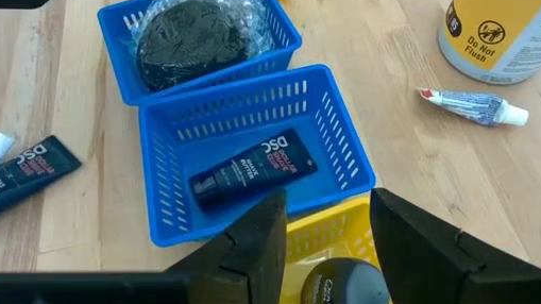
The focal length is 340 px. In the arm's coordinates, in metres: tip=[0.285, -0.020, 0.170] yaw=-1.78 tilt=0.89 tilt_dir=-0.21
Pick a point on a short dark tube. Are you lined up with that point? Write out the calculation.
Short dark tube: pixel (255, 172)
Where the gripper would land if it went straight down: (311, 270)
Gap right in the image ≈ -0.041 m
Gap up in the image ≈ 0.080 m
Image right, in the arm's axes = (cos(yaw), sin(yaw)) = (cos(-1.78), sin(-1.78)) = (-0.208, -0.978)
Image up, in the arm's axes = (-sin(yaw), cos(yaw)) = (0.978, -0.208)
Move = gap right × image right + gap up × image up = -0.041 × (-0.208, -0.978) + 0.080 × (0.978, -0.208) = (0.087, 0.023) m
Goal = tip + move = (0.285, -0.020) + (0.087, 0.023) = (0.372, 0.003) m
Distance to move = √(0.087² + 0.023²) = 0.090 m
Lined up (within 0.02 m)? 0.090 ≥ 0.02, so no
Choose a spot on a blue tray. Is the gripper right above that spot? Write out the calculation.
Blue tray: pixel (261, 136)
Where the gripper would land if it went straight down: (311, 270)
Gap right in the image ≈ -0.040 m
Gap up in the image ≈ 0.123 m
Image right, in the arm's axes = (cos(yaw), sin(yaw)) = (cos(-1.78), sin(-1.78)) = (-0.208, -0.978)
Image up, in the arm's axes = (-sin(yaw), cos(yaw)) = (0.978, -0.208)
Move = gap right × image right + gap up × image up = -0.040 × (-0.208, -0.978) + 0.123 × (0.978, -0.208) = (0.129, 0.014) m
Goal = tip + move = (0.285, -0.020) + (0.129, 0.014) = (0.414, -0.006) m
Distance to move = √(0.129² + 0.014²) = 0.130 m
Lined up (within 0.02 m)? 0.130 ≥ 0.02, so no
